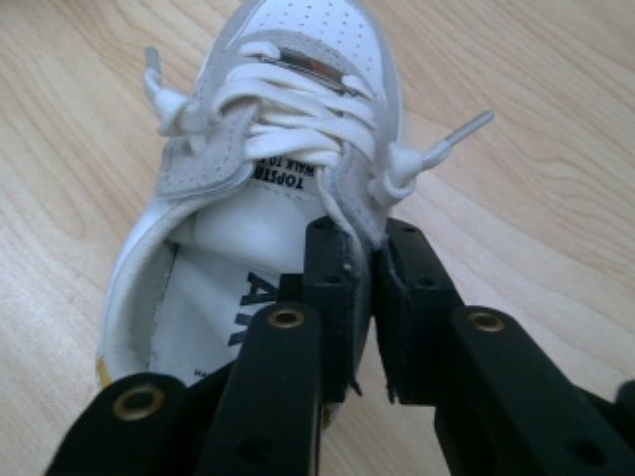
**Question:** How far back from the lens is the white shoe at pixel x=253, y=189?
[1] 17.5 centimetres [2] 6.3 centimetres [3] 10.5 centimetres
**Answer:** 3

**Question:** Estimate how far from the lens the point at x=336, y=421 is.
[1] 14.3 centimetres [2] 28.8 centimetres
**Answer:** 1

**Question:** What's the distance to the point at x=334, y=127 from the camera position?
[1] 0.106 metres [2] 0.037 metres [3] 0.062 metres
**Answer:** 1

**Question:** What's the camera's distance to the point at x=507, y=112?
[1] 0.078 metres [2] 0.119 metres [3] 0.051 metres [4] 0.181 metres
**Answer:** 4

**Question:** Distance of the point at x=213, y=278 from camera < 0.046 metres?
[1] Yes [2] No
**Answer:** 2

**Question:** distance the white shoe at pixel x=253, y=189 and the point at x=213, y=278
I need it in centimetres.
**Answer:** 2.4 centimetres.

